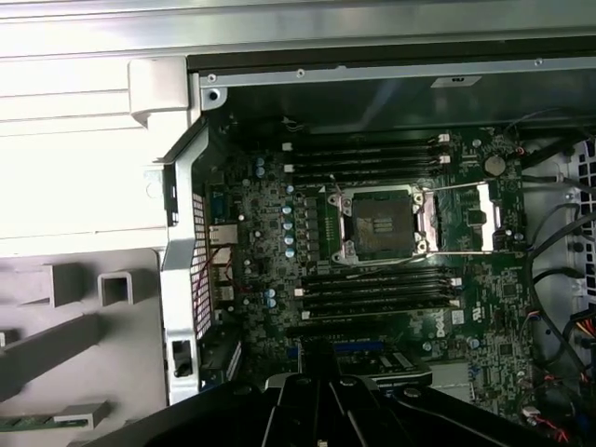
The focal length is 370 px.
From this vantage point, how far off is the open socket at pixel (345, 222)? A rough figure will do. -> 14 inches
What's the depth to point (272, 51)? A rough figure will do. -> 8 inches
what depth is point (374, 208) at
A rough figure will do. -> 14 inches
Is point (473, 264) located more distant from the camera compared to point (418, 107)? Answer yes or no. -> yes
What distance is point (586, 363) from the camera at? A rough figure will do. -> 14 inches
